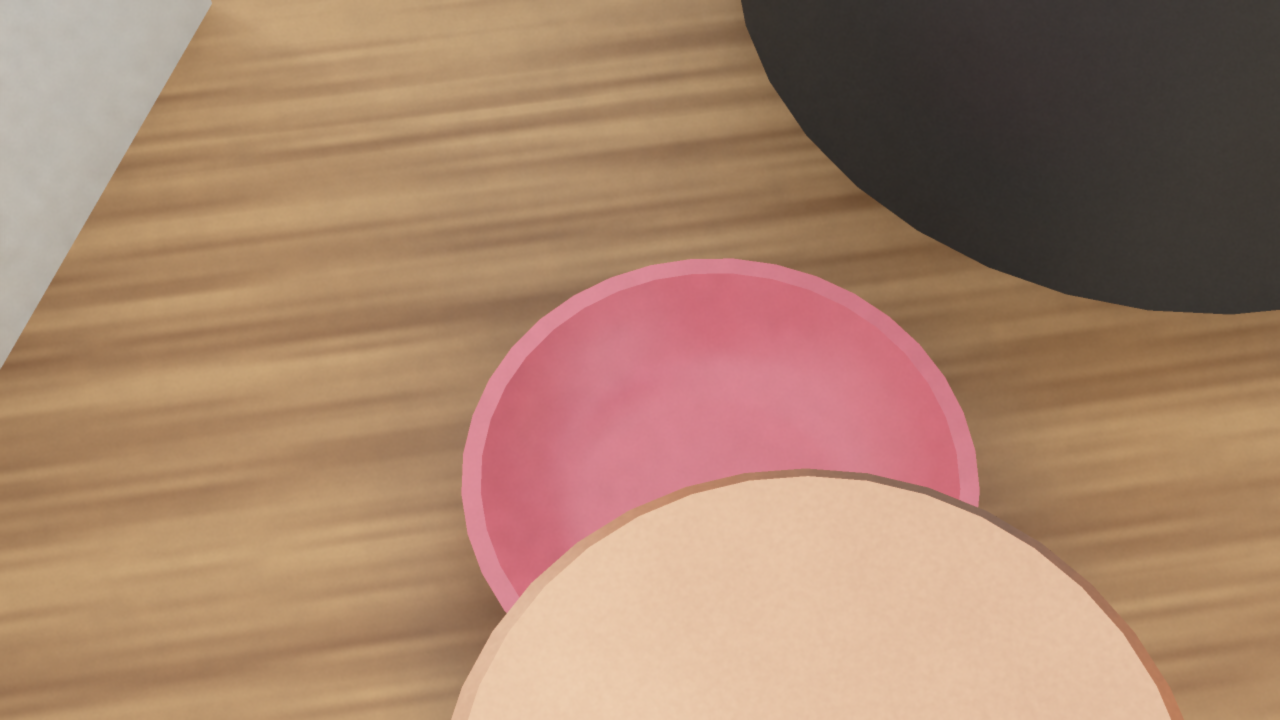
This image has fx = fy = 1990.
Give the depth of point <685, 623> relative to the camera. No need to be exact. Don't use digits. twenty centimetres
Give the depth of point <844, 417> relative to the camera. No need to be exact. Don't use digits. thirty-three centimetres
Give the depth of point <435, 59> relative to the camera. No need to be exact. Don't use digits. thirty-eight centimetres
